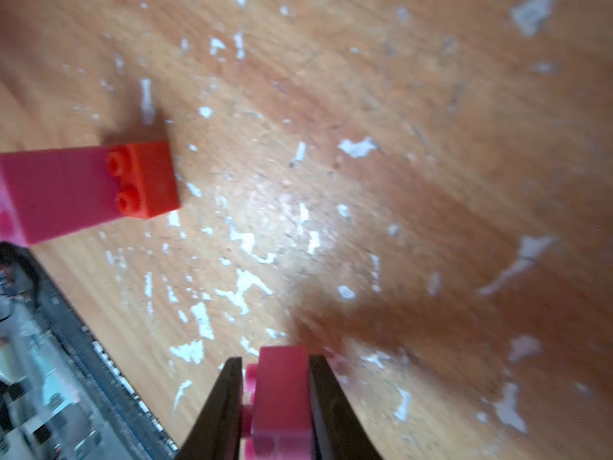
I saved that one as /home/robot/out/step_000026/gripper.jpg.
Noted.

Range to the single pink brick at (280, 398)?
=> 0.08 metres.
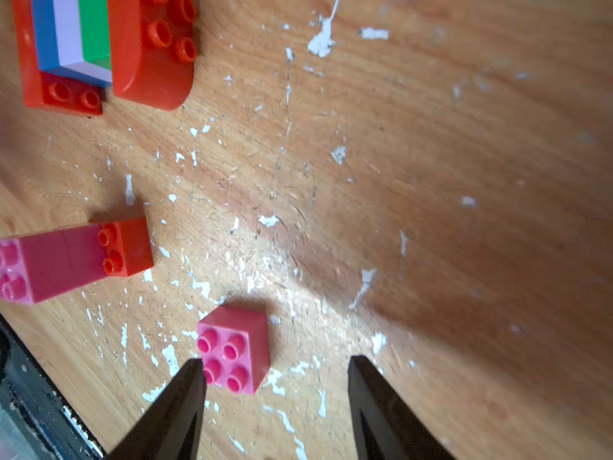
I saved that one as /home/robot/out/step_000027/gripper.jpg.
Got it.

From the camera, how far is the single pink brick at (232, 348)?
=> 0.13 metres.
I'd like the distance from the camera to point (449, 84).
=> 0.10 metres.
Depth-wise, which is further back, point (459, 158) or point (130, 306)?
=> Point (130, 306).
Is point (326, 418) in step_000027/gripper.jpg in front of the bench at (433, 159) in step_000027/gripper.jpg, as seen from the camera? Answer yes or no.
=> No.
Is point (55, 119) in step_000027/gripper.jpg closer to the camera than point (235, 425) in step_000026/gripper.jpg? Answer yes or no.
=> No.
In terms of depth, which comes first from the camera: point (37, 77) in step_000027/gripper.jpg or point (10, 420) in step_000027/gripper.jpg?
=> Point (37, 77) in step_000027/gripper.jpg.
